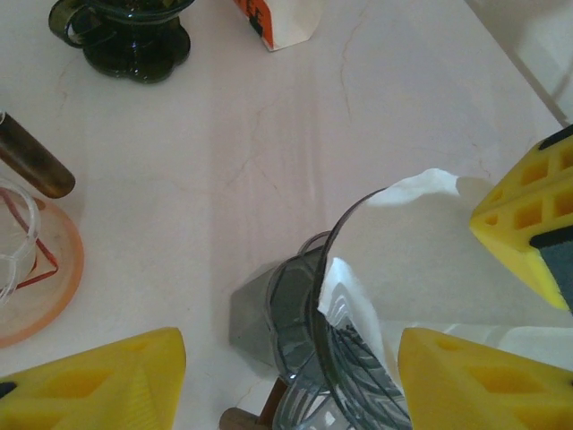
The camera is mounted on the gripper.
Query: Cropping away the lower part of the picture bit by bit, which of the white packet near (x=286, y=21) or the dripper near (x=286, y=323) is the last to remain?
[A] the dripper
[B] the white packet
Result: B
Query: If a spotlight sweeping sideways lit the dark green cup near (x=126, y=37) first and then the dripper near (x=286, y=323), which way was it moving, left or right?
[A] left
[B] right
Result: B
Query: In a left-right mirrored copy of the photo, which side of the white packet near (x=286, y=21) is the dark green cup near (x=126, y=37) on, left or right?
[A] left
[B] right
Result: B
